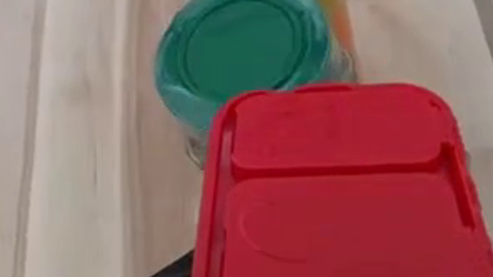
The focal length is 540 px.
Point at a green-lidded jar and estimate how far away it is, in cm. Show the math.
Location: (248, 42)
Endpoints: (163, 99), (323, 12)
Span in pixels = √((323 - 163)² + (99 - 12)²) = 182 px
Physical span ≈ 4.6 cm
Depth = focal length · physical span / span in pixels = 540 · 4.6 / 182 = 13.6 cm
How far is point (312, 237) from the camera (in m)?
0.082
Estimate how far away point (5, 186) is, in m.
0.268
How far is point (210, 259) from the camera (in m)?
0.085
